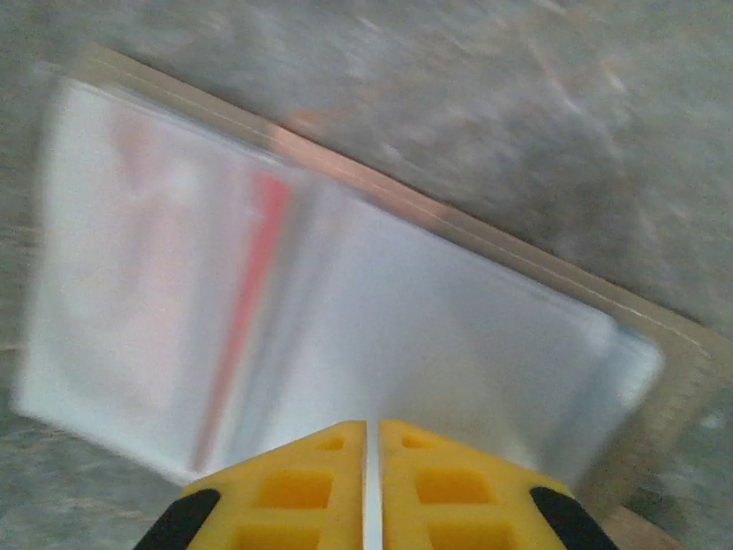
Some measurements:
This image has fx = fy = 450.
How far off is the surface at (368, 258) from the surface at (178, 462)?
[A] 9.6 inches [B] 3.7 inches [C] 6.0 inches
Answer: [B] 3.7 inches
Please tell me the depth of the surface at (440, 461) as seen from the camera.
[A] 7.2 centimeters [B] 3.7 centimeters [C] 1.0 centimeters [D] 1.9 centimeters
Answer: [A] 7.2 centimeters
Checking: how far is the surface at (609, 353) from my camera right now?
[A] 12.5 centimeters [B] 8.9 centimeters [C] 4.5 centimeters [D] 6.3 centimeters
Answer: [B] 8.9 centimeters
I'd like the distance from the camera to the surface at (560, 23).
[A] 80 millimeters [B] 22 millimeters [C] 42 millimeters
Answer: [A] 80 millimeters
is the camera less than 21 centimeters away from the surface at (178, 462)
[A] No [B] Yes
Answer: [B] Yes
